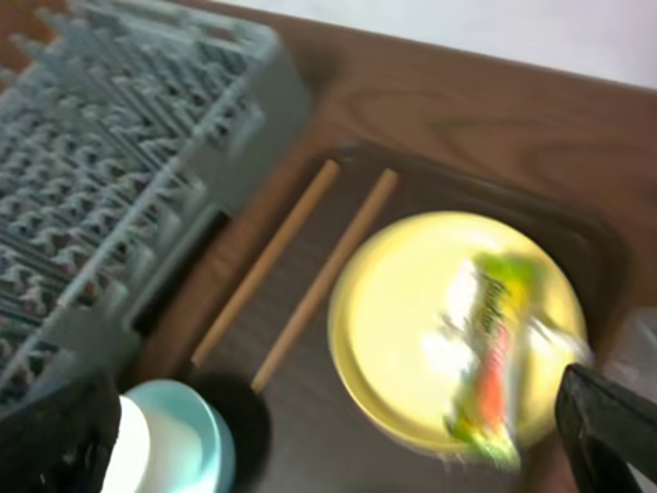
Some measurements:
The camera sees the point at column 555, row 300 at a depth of 0.328 metres.
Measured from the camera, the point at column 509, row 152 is 0.408 metres away.
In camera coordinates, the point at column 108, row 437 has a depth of 0.093 metres.
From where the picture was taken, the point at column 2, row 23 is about 0.678 metres away.
